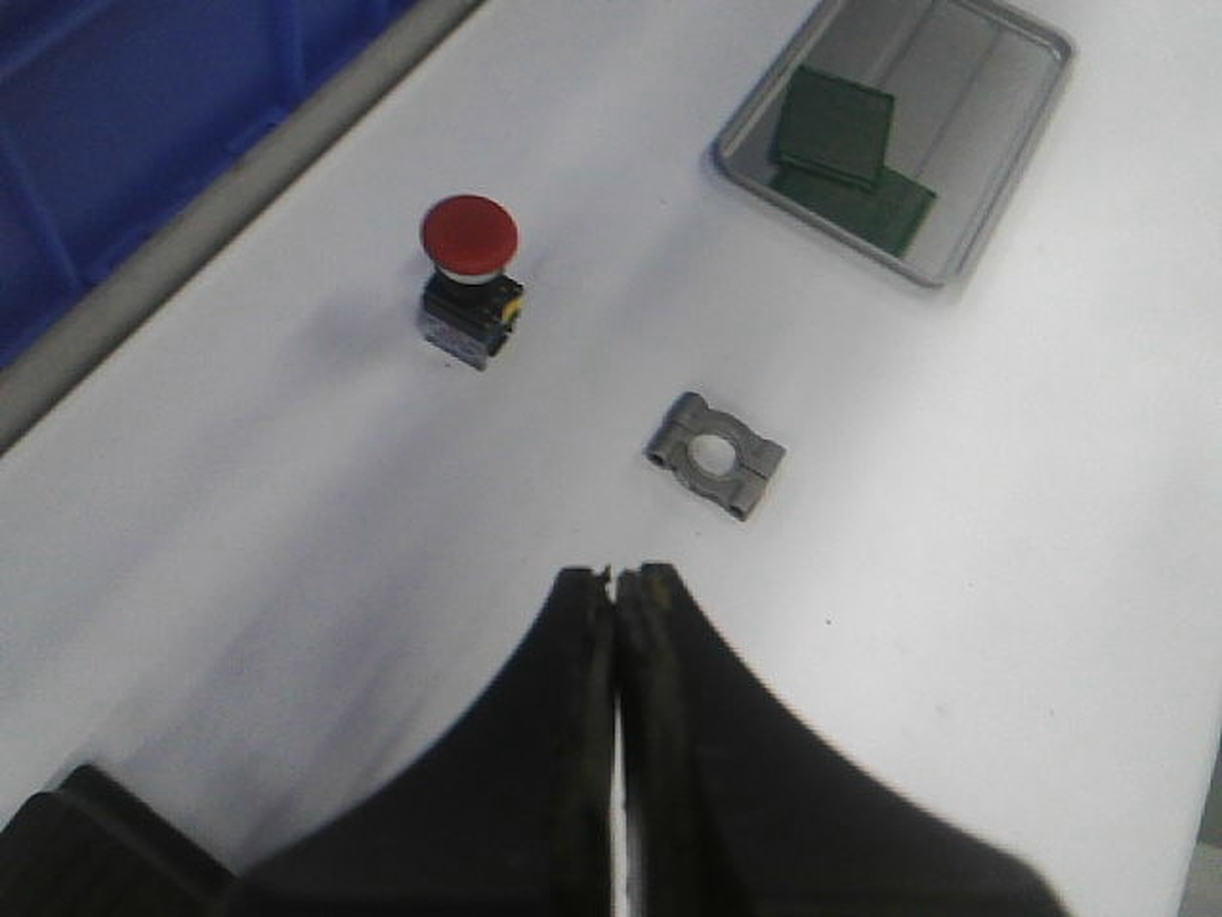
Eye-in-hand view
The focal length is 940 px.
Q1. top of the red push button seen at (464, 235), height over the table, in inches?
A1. approx. 2.9 inches

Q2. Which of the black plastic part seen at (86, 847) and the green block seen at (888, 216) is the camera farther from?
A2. the green block

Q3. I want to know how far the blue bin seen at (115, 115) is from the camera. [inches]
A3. approx. 12.6 inches

